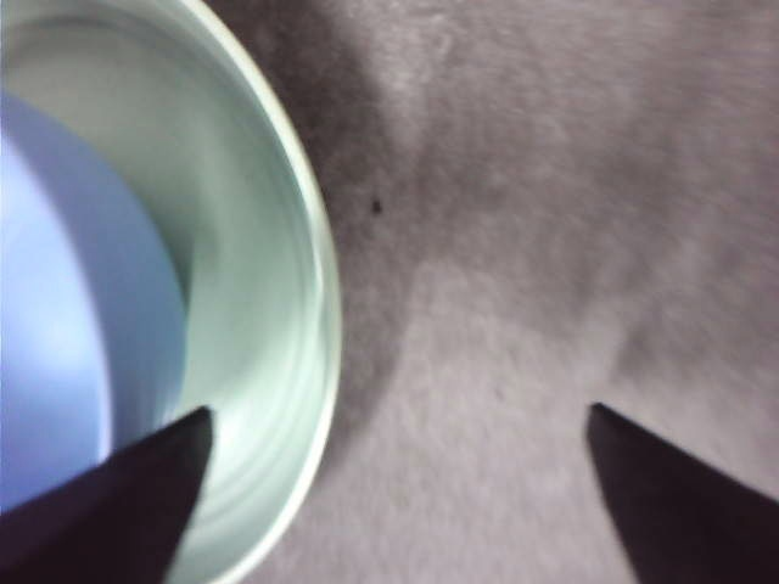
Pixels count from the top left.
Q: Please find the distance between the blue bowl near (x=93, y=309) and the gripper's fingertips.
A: The blue bowl near (x=93, y=309) is 6.6 centimetres away.
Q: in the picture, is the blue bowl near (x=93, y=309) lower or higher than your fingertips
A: The blue bowl near (x=93, y=309) is higher in the picture.
